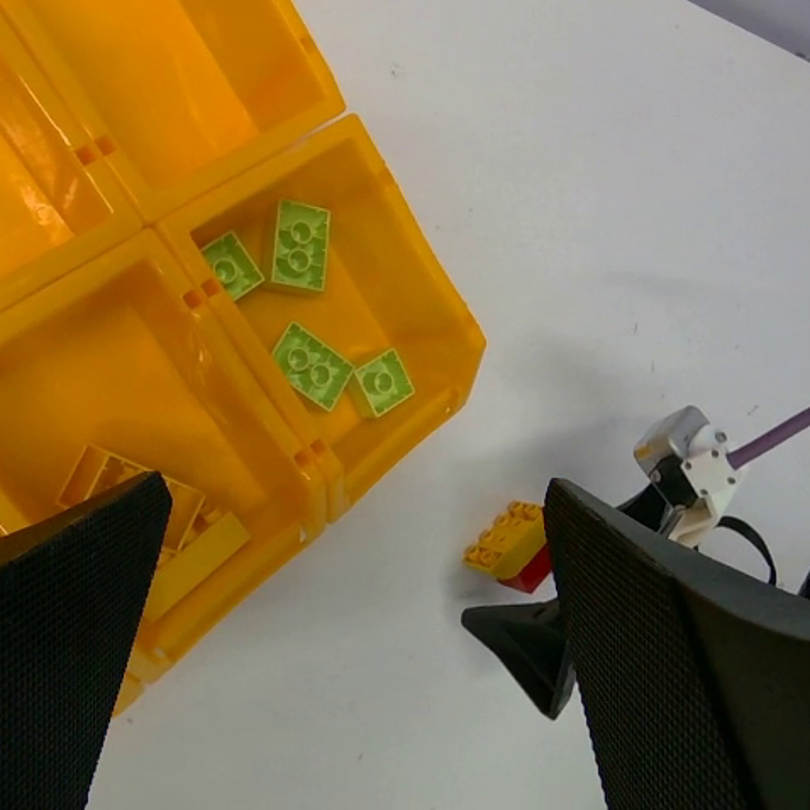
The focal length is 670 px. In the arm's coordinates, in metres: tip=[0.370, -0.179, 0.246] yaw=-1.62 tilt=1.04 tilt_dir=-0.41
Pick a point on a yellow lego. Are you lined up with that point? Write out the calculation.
Yellow lego: at (507, 546)
Spot straight below the gripper: (147, 460)
Error right in the picture: about 0.233 m
Error up in the picture: about -0.059 m
Picture right, in the arm's axes = (cos(yaw), sin(yaw)) = (cos(-1.62), sin(-1.62)) = (-0.049, -0.999)
Picture up, in the arm's axes = (-sin(yaw), cos(yaw)) = (0.999, -0.049)
Move = error right * picture right + error up * picture up = 0.233 * (-0.049, -0.999) + (-0.059) * (0.999, -0.049) = (-0.070, -0.230) m
New position = tip + move = (0.370, -0.179) + (-0.070, -0.230) = (0.300, -0.409) m
Length of the move = sqrt((-0.070)^2 + (-0.230)^2) = 0.240 m
Lined up (within 0.02 m)? 0.240 >= 0.02, so no
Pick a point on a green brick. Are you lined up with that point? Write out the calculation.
Green brick: at (310, 365)
Spot straight below the gripper: (147, 460)
Error right in the picture: about 0.084 m
Error up in the picture: about 0.054 m
Picture right, in the arm's axes = (cos(yaw), sin(yaw)) = (cos(-1.62), sin(-1.62)) = (-0.049, -0.999)
Picture up, in the arm's axes = (-sin(yaw), cos(yaw)) = (0.999, -0.049)
Move = error right * picture right + error up * picture up = 0.084 * (-0.049, -0.999) + 0.054 * (0.999, -0.049) = (0.050, -0.087) m
New position = tip + move = (0.370, -0.179) + (0.050, -0.087) = (0.420, -0.266) m
Length of the move = sqrt(0.050^2 + (-0.087)^2) = 0.100 m
Lined up (within 0.02 m)? 0.100 >= 0.02, so no
